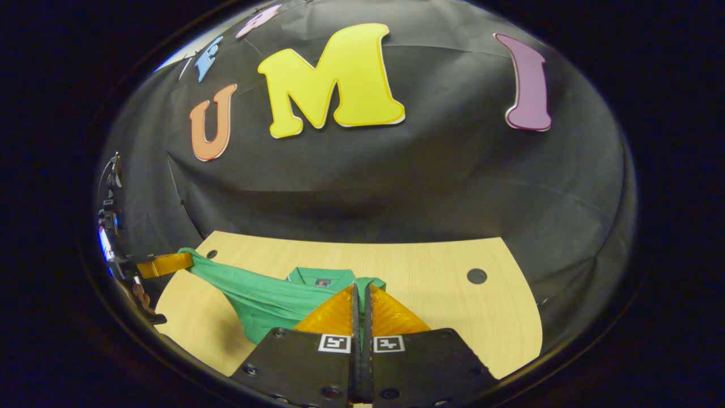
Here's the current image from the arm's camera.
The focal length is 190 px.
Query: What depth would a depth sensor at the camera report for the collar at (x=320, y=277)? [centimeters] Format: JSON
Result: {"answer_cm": 40.0}
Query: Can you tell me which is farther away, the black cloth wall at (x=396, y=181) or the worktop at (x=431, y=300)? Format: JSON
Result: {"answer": "black cloth wall"}
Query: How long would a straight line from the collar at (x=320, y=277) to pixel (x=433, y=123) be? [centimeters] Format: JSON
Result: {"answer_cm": 46.0}
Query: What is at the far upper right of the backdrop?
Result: It is a purple letter I.
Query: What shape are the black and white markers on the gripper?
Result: Square
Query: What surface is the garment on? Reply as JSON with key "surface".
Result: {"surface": "light wood-look table"}
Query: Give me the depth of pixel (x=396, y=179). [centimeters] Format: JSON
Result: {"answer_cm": 39.9}
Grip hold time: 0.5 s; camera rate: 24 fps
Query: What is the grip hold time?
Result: 0.5 s
